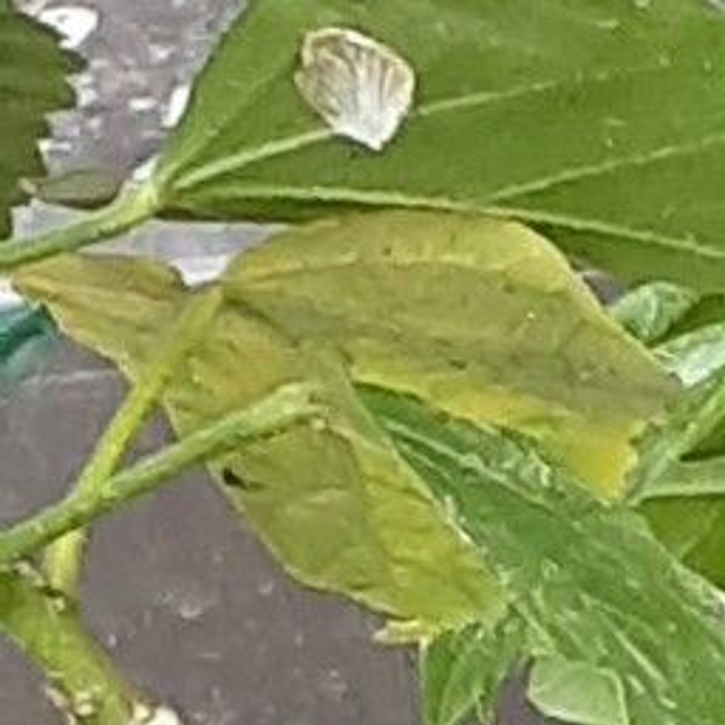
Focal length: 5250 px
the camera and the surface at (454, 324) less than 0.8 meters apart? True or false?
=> true
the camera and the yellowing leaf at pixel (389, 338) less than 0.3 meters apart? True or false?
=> false
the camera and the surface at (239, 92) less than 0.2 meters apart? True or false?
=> false
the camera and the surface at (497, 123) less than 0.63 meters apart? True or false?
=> true
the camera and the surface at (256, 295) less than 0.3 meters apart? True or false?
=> false
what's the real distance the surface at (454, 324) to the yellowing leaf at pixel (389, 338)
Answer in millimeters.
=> around 6 millimeters
